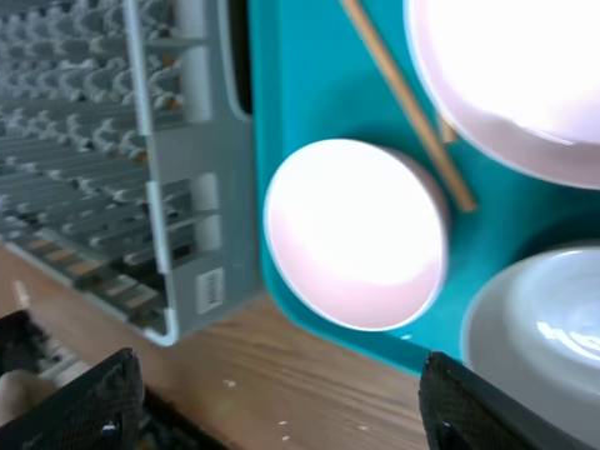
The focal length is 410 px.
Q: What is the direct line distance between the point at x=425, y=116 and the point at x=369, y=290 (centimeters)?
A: 12 cm
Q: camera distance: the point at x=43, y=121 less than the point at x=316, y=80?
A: No
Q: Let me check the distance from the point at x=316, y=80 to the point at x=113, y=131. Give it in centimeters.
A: 24 cm
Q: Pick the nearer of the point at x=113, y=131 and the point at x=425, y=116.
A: The point at x=425, y=116
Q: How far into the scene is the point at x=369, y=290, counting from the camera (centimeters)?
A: 27 cm
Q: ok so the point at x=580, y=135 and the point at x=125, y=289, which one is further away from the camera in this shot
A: The point at x=125, y=289
